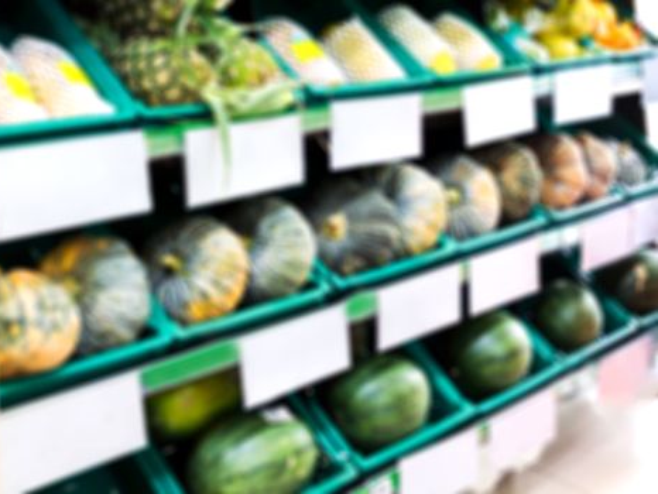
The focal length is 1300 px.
<question>Please verify whether the lens is less than 440 cm from the orange pumpkin at pixel (31, 323). Yes or no?</question>
<answer>Yes.</answer>
<question>How far is the green pumpkin at pixel (103, 288) from me, looking through this camera (centimeters)? Answer in a sentence.</question>
<answer>From where the picture was taken, the green pumpkin at pixel (103, 288) is about 236 cm away.</answer>
<question>Okay, the pineapple at pixel (163, 71) versus the green watermelon at pixel (380, 401): which one's closer to the camera? Answer in a sentence.</question>
<answer>Of the pineapple at pixel (163, 71) and the green watermelon at pixel (380, 401), nearest the camera position is the pineapple.</answer>
<question>Between the surface at (202, 288) and the surface at (597, 251), which is nearer the lens? Answer in a sentence.</question>
<answer>Of the surface at (597, 251) and the surface at (202, 288), the one in front from the camera's view is the surface at (202, 288).</answer>
<question>How far is the green plastic crate at pixel (246, 312) from me, looking through this camera (centimeters)? Answer in a sentence.</question>
<answer>Judging by eye, the green plastic crate at pixel (246, 312) is 253 cm from the camera.</answer>
